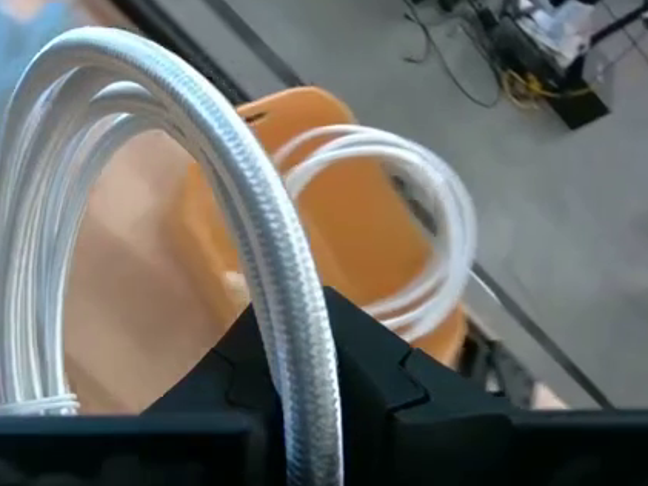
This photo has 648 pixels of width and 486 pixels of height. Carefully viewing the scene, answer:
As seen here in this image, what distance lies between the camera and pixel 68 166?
132mm

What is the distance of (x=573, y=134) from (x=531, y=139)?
0.47 m

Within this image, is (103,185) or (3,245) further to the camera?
(103,185)

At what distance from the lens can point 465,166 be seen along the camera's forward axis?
230.0 cm

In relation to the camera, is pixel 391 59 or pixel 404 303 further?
pixel 391 59

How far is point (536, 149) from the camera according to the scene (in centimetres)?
274.7

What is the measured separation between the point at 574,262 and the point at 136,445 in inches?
112.26

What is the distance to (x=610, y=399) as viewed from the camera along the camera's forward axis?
2408 millimetres

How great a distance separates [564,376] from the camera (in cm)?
223.9

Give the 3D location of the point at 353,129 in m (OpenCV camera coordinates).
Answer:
(0.019, -0.077, 0.346)

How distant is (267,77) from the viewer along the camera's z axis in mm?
1721

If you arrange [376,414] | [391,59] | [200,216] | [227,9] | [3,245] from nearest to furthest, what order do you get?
1. [376,414]
2. [3,245]
3. [200,216]
4. [227,9]
5. [391,59]

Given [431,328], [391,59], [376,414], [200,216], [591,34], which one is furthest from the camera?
[591,34]

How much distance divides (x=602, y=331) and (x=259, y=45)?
2064 mm

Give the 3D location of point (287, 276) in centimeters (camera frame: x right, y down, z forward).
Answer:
(-0.5, 0.4, 6.5)

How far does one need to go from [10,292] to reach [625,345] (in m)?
3.00

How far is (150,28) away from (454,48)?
2499 millimetres

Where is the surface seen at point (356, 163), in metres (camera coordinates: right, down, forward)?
(0.022, -0.057, 0.364)

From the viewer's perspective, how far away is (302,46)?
1.88 metres

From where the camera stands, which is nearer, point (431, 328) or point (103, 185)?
point (103, 185)

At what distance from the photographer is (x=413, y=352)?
0.08m

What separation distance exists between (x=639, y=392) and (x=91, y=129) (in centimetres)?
299.2

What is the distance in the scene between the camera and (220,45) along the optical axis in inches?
64.33
